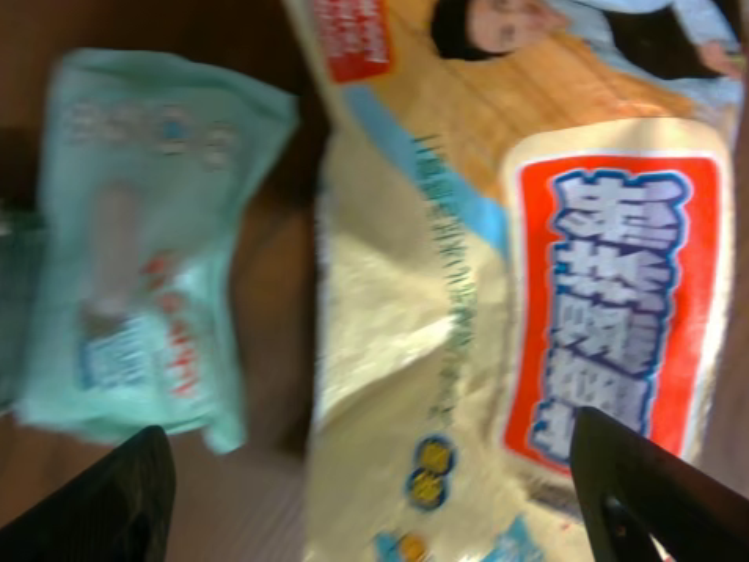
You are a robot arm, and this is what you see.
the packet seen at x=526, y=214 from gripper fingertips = 7.3 cm
